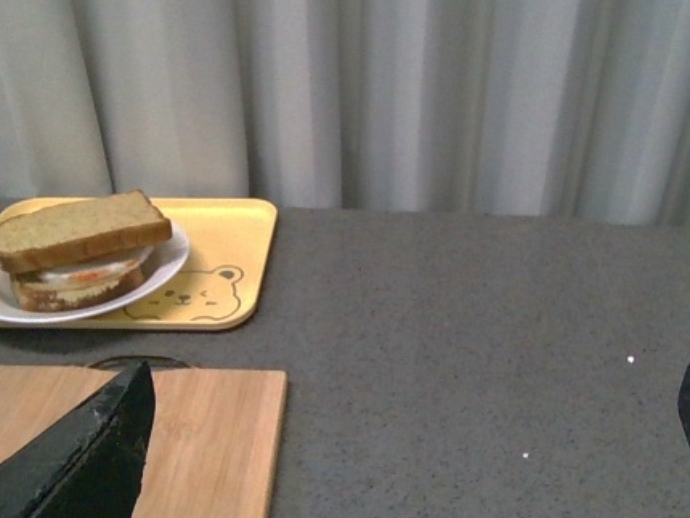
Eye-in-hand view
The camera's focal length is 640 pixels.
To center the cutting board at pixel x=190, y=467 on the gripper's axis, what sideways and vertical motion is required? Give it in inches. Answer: Left 4.4in, down 10.3in
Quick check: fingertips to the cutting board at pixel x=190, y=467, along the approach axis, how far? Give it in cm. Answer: 20.0cm
